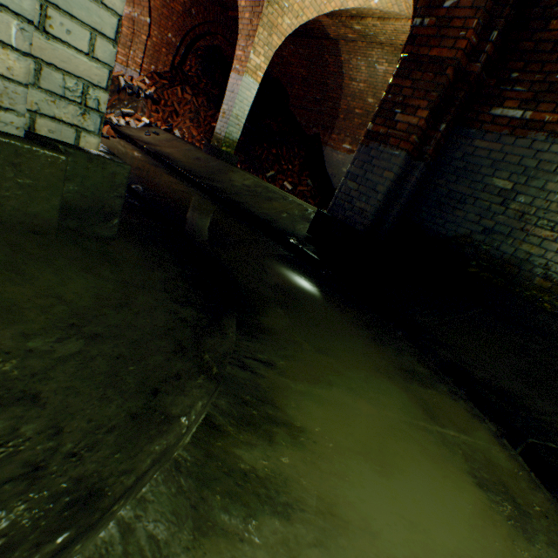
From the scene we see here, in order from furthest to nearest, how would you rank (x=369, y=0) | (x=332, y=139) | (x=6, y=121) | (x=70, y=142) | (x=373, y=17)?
(x=332, y=139) → (x=373, y=17) → (x=369, y=0) → (x=70, y=142) → (x=6, y=121)

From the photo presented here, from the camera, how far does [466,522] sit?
1056mm

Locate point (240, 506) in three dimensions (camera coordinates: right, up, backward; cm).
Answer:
(-11, -64, -79)

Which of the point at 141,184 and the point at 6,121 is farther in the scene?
the point at 141,184

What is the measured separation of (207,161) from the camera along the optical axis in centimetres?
634

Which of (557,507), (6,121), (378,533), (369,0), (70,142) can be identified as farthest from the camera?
(369,0)

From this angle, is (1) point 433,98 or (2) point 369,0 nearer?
(1) point 433,98

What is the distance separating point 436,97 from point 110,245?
379cm

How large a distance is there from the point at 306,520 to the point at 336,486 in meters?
0.18

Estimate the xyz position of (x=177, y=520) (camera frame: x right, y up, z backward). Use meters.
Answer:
(-0.26, -0.61, -0.70)

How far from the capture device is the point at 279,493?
0.86m

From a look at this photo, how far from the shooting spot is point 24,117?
990 mm

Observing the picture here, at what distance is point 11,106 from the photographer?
956 millimetres

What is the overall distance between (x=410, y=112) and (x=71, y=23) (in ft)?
11.6

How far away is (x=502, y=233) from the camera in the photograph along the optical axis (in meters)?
3.28

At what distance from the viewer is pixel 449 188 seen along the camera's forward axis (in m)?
3.72

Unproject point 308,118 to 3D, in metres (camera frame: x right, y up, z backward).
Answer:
(1.14, 6.27, -10.88)

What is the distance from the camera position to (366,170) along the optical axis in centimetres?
376

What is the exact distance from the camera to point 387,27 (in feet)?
21.6

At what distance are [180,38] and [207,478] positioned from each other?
12.4 m

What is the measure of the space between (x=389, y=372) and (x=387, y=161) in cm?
283

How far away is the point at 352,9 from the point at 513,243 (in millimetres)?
6776

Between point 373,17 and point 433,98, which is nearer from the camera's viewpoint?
point 433,98
